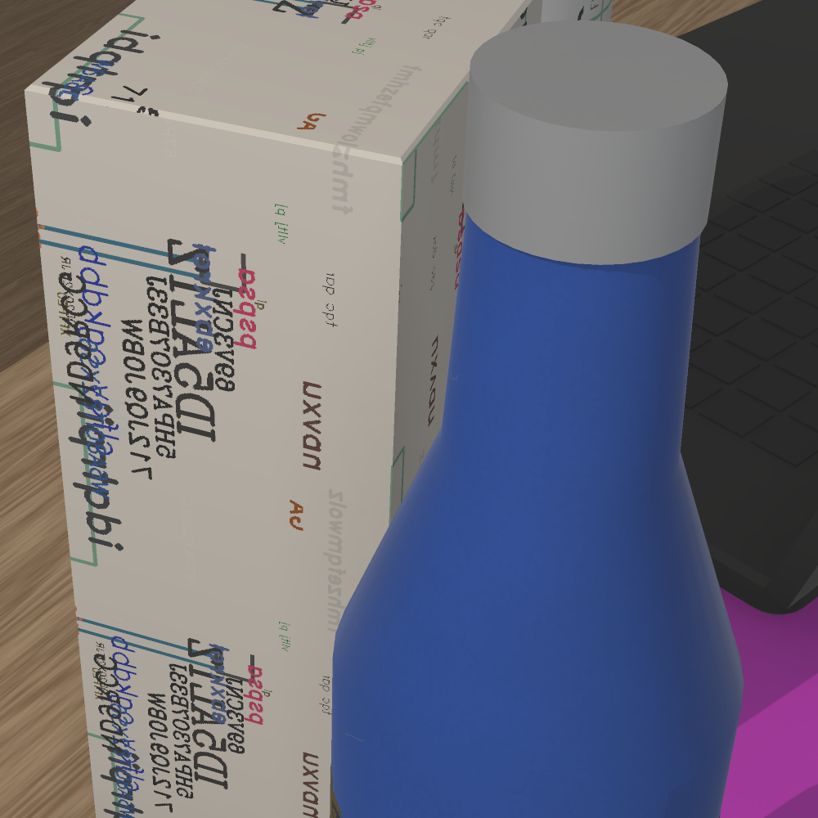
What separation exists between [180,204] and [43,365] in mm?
286

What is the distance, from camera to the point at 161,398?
0.313m

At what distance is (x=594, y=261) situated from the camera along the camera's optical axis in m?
0.206

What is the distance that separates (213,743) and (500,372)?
0.538 ft

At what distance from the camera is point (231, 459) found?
0.315 metres

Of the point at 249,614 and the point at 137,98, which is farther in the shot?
the point at 249,614

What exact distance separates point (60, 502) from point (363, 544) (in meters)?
0.213

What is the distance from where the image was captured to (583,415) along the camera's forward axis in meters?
0.219

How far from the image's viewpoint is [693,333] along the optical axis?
1.858ft

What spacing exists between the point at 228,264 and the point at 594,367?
0.094 meters

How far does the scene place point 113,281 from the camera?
11.89 inches

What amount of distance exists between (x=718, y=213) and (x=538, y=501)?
1.383ft

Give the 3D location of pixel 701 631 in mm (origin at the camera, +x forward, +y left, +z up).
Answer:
(243, -40, -30)

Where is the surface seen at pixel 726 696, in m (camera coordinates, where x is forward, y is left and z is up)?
(0.251, -0.044, -0.040)

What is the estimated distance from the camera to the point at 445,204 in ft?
0.977

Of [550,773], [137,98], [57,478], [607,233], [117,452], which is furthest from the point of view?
[57,478]

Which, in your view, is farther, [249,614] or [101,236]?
[249,614]

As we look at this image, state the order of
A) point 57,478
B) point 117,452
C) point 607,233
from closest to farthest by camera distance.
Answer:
point 607,233 → point 117,452 → point 57,478

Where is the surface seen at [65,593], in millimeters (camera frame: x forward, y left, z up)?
(477, 91, -49)

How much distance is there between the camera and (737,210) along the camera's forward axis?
632 millimetres

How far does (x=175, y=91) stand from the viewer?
286 millimetres

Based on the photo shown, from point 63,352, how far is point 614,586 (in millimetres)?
125
